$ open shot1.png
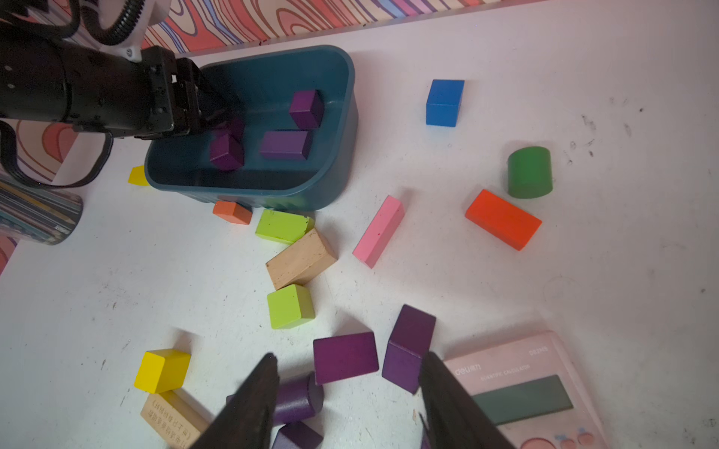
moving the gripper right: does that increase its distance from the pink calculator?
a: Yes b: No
b: No
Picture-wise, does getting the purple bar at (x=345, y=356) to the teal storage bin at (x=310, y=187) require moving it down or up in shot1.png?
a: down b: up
b: up
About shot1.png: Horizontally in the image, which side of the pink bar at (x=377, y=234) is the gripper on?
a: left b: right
a: left
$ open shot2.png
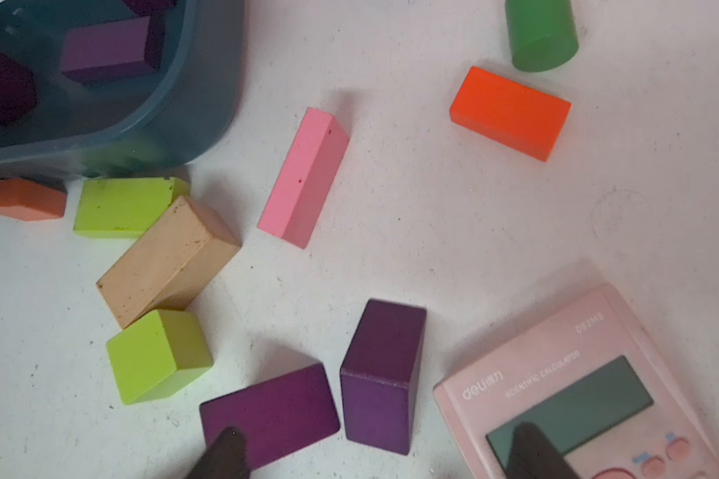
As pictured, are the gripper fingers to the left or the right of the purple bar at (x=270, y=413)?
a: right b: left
a: right
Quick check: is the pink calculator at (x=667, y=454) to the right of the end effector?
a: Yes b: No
a: Yes
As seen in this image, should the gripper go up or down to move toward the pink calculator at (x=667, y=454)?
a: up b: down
b: down
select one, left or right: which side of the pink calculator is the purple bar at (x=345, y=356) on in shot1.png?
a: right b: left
b: left
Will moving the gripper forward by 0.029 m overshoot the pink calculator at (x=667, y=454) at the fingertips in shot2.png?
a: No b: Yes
a: No
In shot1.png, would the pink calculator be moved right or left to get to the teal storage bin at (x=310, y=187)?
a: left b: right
a: left
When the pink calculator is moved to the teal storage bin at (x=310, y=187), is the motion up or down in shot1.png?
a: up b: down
a: up
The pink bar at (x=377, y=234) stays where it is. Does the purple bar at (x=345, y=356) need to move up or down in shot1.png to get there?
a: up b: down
a: up
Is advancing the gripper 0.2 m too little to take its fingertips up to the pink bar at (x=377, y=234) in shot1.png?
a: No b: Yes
a: No
